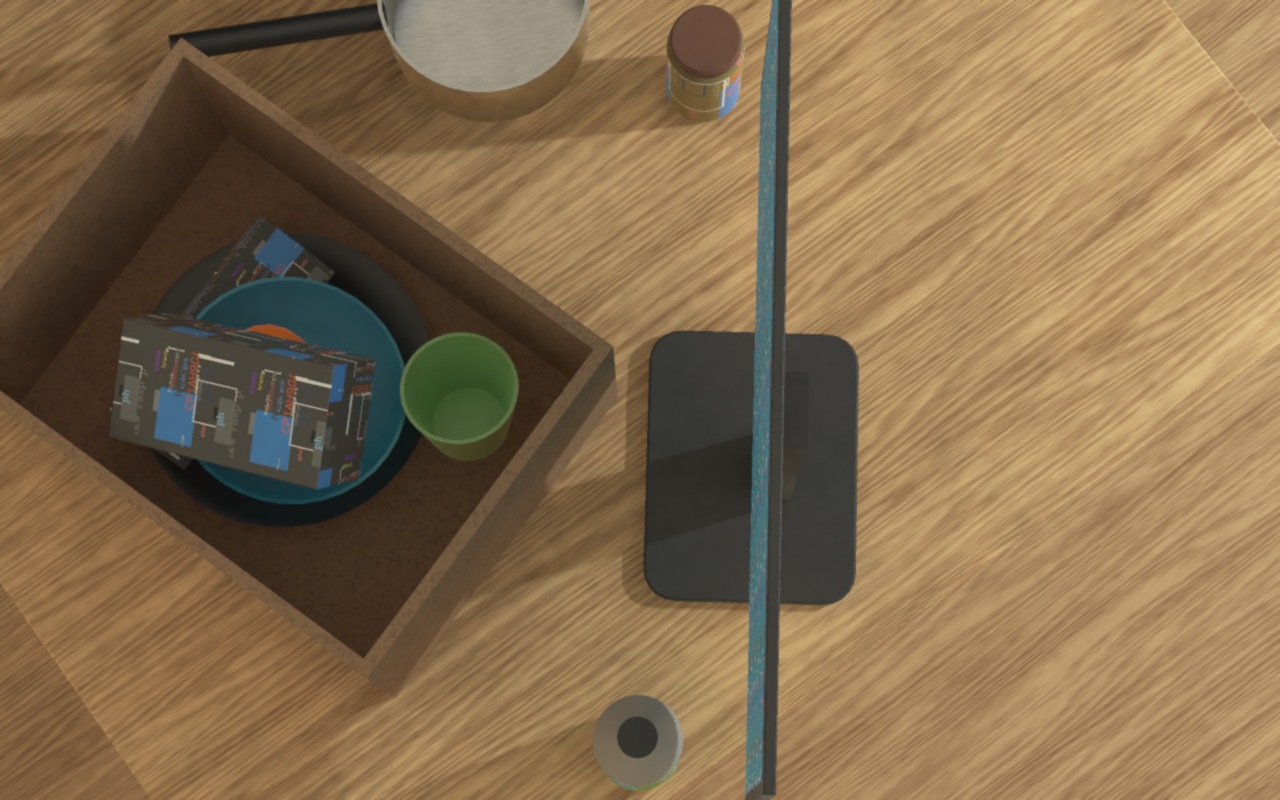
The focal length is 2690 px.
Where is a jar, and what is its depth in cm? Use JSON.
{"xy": [704, 63], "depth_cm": 209.6}
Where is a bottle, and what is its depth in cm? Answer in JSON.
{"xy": [638, 742], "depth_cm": 197.4}
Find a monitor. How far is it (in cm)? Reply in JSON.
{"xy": [720, 448], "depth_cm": 216.9}
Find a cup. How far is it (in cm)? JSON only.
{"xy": [461, 394], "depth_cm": 213.9}
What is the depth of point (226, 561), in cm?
194.4
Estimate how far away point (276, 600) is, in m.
1.94
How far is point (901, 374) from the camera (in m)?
2.19
